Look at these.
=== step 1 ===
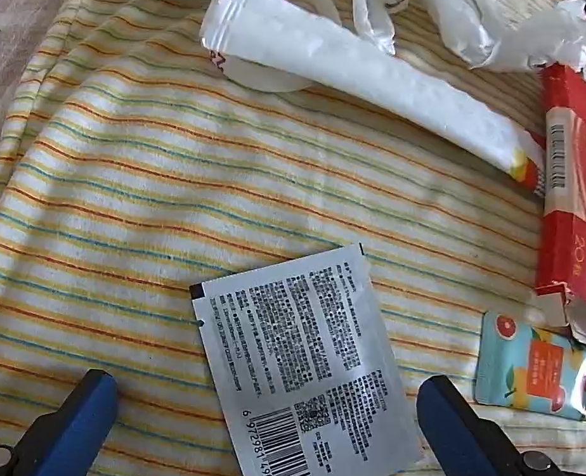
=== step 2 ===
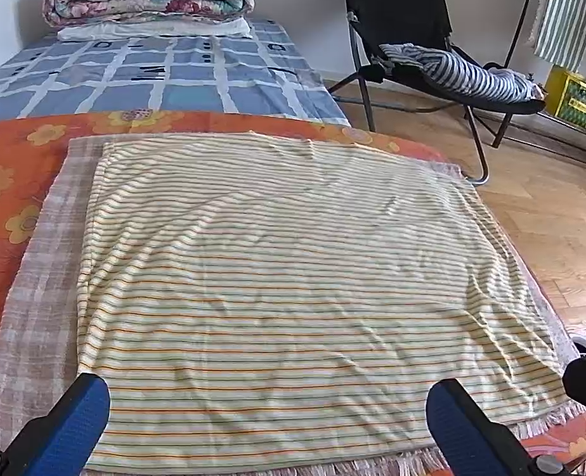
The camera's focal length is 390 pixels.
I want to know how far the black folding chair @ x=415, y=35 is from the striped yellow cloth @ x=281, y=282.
Estimated: 153.9 centimeters.
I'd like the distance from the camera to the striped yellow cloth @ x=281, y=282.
38.6 centimeters, roughly.
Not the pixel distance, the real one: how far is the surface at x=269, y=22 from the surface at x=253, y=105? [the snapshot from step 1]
Close to 3.3 centimeters.
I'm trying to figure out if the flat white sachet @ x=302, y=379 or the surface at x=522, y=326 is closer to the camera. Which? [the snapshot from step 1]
The flat white sachet @ x=302, y=379 is closer.
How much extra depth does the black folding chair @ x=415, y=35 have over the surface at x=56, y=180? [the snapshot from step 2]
Depth difference is 104.0 centimeters.
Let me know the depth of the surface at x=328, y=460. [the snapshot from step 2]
Depth: 26.5 centimeters.
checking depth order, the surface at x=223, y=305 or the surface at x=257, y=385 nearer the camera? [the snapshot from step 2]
The surface at x=257, y=385 is nearer the lens.
